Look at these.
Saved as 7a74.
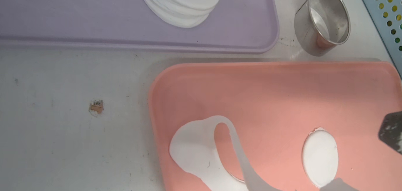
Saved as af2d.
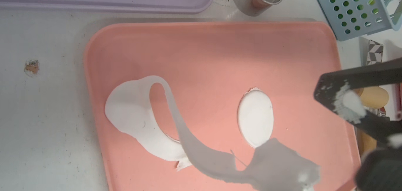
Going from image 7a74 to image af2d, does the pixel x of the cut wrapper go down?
yes
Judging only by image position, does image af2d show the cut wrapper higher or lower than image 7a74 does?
higher
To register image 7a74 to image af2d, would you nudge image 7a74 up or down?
up
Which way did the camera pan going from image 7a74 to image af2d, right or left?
right
